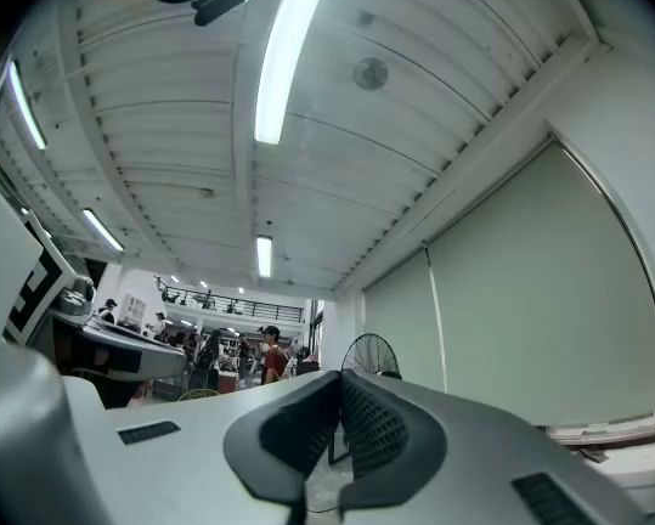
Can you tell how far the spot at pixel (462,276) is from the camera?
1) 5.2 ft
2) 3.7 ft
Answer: 1)
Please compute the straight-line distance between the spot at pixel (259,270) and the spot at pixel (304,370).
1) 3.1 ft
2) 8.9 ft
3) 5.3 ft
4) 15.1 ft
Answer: 2)
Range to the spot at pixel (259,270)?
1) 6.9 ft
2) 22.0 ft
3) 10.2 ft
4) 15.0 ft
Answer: 3)
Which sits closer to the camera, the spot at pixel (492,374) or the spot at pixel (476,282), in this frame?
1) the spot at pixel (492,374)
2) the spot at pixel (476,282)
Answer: 1)
